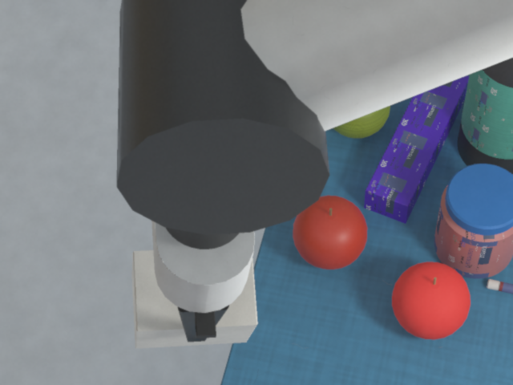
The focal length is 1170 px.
What's the as-the-crow-flies distance from the box at (414, 150) to the jar at (476, 221)? Answer in millimetres. Reply in plain English. Answer: The segment joining the box at (414, 150) and the jar at (476, 221) has a length of 145 mm.
What's the straight distance from point (479, 217) over to point (399, 276)? Answer in millimetres. Reply in plain English. Answer: Measured point to point, point (479, 217) and point (399, 276) are 119 mm apart.
i need the depth for the jar at (476, 221)
Answer in millimetres. Reply in plain English. Answer: The jar at (476, 221) sits 1078 mm from the camera.
Find the real distance, not the image one, between point (183, 133) and point (409, 22). Answer in millimetres. Reply in plain English. Answer: The distance from point (183, 133) to point (409, 22) is 111 mm.
Compute the depth of the box at (414, 150) in camera coordinates. Answer in millimetres. Reply in plain English. Answer: The depth of the box at (414, 150) is 1199 mm.
distance from point (123, 312) to point (129, 367)? Answer in millimetres. Reply in plain English. Answer: The direct distance between point (123, 312) and point (129, 367) works out to 94 mm.
What's the depth of point (399, 276) in this frame? Answer in millimetres. Reply in plain English. Answer: The z-distance from the camera to point (399, 276) is 1161 mm.
